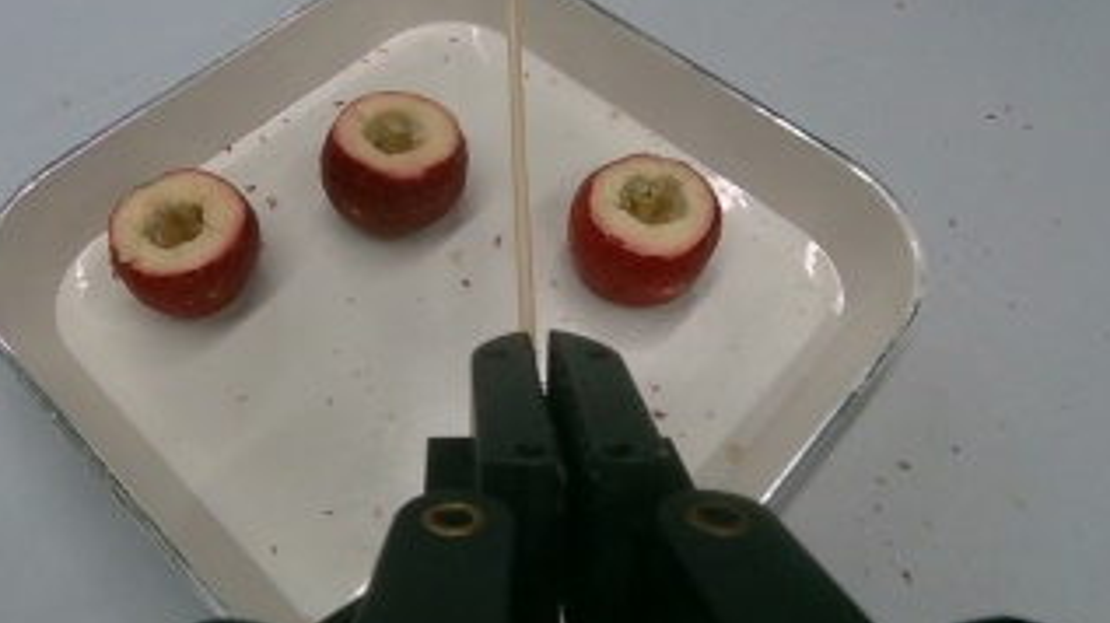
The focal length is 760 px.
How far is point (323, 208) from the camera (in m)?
0.17
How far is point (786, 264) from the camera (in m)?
0.17
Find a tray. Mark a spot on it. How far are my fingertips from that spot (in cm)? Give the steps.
Where the fingertips would meet: at (524, 404), depth ≈ 11.4 cm
Tray: at (253, 414), depth ≈ 15.0 cm
Forward = object depth - fingertip depth = 15.0 - 11.4 = 3.6 cm
Right of the fingertips ≈ -5.0 cm
Down from the fingertips ≈ 0.5 cm
Distance = √(forward² + right² + down²) = √(3.6² + (-5.0)² + 0.5²) = 6.2 cm
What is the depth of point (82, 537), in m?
0.14
